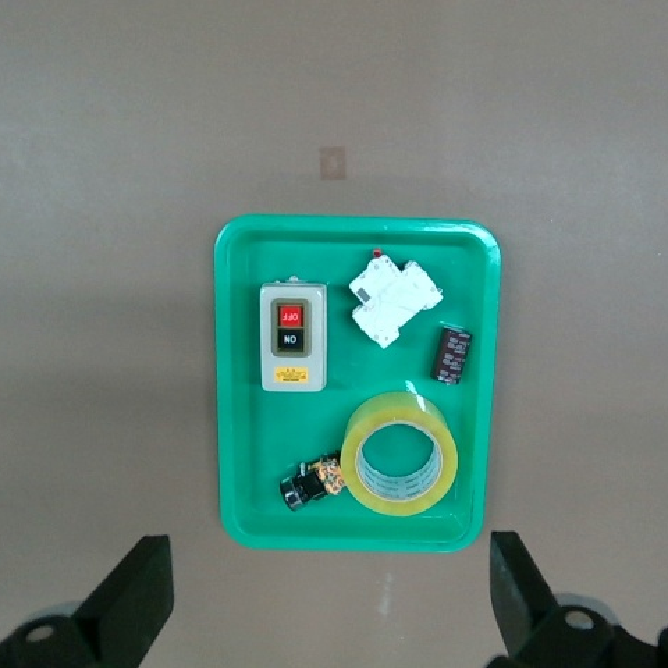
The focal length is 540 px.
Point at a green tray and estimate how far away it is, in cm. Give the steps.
Pixel: (272, 432)
Endpoints: (351, 548), (358, 217)
Apparent span = √((358 − 351)² + (548 − 217)²) = 331 px
Real span ≈ 33.0 cm
Depth = focal length × real span / apparent span = 540 × 33.0 / 331 = 53.8 cm
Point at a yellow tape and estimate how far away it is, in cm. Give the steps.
Pixel: (393, 494)
Endpoints: (399, 393), (399, 515)
Apparent span = 515 − 393 = 122 px
Real span ≈ 11.8 cm
Depth = focal length × real span / apparent span = 540 × 11.8 / 122 = 52.2 cm
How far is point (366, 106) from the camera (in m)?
0.49
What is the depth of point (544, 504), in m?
0.57
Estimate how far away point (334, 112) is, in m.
0.50
